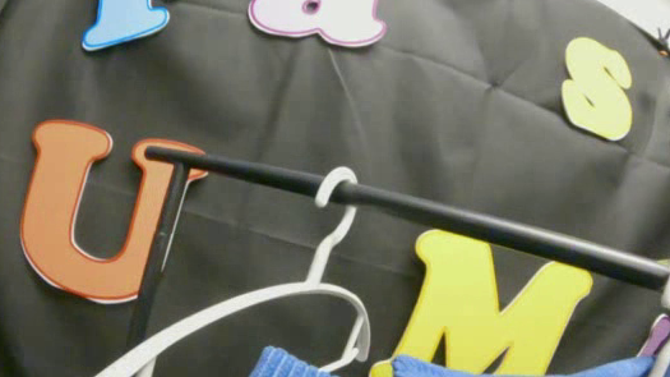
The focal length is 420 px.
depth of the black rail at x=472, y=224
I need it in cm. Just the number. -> 22.5
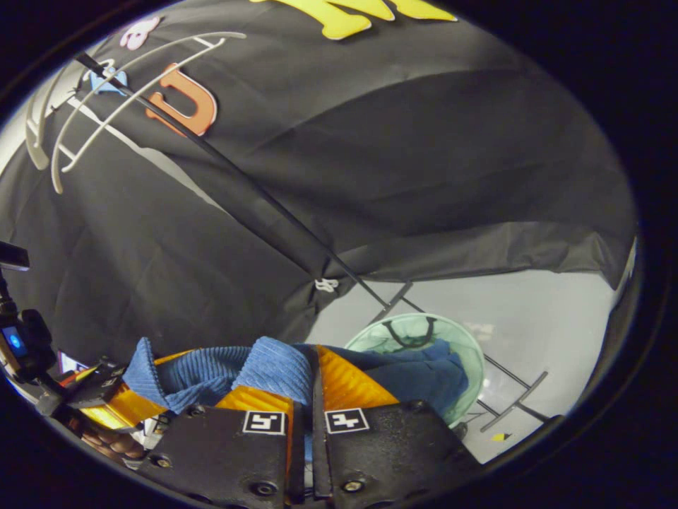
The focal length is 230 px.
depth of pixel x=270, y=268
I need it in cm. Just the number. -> 102.0
